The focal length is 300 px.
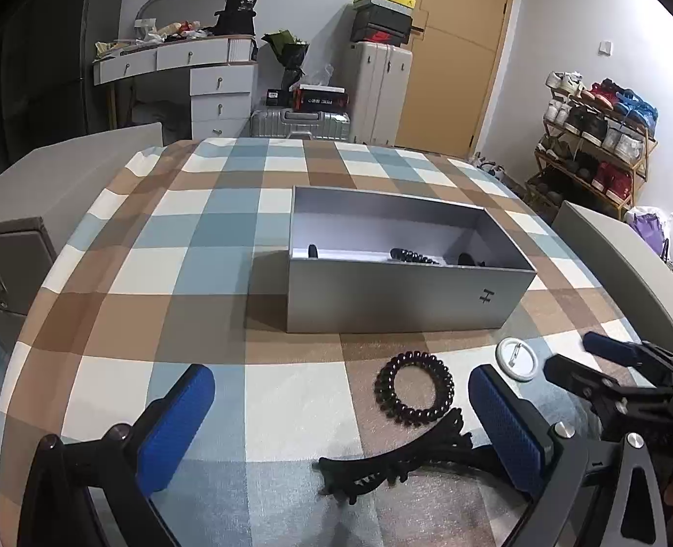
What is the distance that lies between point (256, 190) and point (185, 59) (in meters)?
1.401

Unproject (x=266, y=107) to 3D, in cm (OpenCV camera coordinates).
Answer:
(-34.6, -82.6, 129.7)

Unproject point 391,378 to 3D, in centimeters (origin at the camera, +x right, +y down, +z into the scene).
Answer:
(3.4, 6.5, 17.7)

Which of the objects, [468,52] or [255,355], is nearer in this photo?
[255,355]

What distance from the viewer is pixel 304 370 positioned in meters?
0.183

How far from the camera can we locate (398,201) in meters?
0.251

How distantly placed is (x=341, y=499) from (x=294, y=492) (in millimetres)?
25

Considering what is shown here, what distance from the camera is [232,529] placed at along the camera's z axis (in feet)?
0.328

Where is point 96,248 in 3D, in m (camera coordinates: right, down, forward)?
(-0.249, -0.029, 0.238)

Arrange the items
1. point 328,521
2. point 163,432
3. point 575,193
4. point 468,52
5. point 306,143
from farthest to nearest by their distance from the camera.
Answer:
point 468,52
point 575,193
point 306,143
point 328,521
point 163,432

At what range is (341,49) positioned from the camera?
1.599m

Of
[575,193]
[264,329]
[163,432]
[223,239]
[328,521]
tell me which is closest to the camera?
[163,432]

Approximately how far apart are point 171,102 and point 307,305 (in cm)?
200.0

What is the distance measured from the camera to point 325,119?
1.279 m

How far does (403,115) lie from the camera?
6.541 feet

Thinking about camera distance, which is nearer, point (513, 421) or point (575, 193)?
point (513, 421)

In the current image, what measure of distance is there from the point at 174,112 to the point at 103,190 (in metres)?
1.604

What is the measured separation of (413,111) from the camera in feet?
6.494

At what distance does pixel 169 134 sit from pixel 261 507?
6.307ft

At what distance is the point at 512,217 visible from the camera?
0.428m

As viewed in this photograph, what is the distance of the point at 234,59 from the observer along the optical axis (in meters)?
1.198

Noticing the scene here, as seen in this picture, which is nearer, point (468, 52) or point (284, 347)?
point (284, 347)

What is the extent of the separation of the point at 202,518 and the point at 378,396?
127mm
